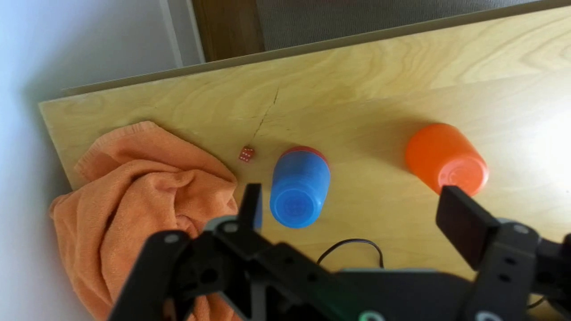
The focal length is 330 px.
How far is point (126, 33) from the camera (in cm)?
76.1
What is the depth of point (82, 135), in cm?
46.4
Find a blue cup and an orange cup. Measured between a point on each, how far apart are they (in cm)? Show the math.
Blue cup: pixel (300, 187), depth ≈ 34.6 cm
Orange cup: pixel (446, 158), depth ≈ 33.4 cm
Gap across the image ≈ 15.2 cm
Depth gap = 34.6 - 33.4 = 1.2 cm
Distance = √(gap across the image² + depth gap²) = √(15.2² + 1.2²) = 15.2 cm
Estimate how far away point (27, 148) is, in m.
0.50
